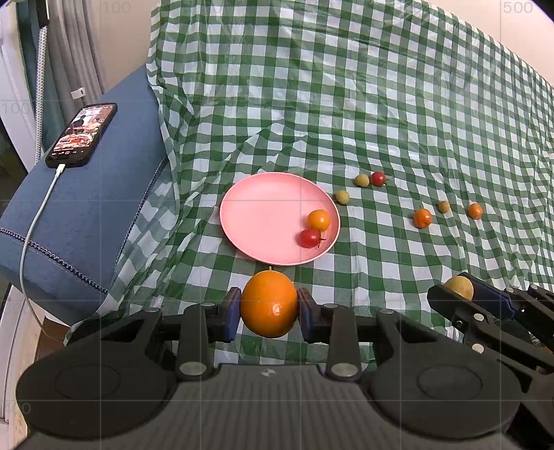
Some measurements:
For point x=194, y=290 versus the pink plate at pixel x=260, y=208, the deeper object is the pink plate at pixel x=260, y=208.
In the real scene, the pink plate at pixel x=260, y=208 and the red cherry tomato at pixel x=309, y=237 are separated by 10.5 centimetres, point to point.
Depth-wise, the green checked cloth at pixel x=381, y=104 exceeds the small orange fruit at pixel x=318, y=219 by 17.2 centimetres.
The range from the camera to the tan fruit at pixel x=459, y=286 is 13.8 centimetres.
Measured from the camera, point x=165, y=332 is 8.7 centimetres away.
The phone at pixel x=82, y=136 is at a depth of 28.9 centimetres.
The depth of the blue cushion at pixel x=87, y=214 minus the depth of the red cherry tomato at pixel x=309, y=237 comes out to -13.4 centimetres.
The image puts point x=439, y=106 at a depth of 55.8 centimetres.
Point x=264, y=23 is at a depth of 49.3 centimetres.
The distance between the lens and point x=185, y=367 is 5.9 centimetres.
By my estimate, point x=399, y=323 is 8.5 centimetres from the camera.
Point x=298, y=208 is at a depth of 45.2 centimetres.
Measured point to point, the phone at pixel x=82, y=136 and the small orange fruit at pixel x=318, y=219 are 39.8 centimetres apart.
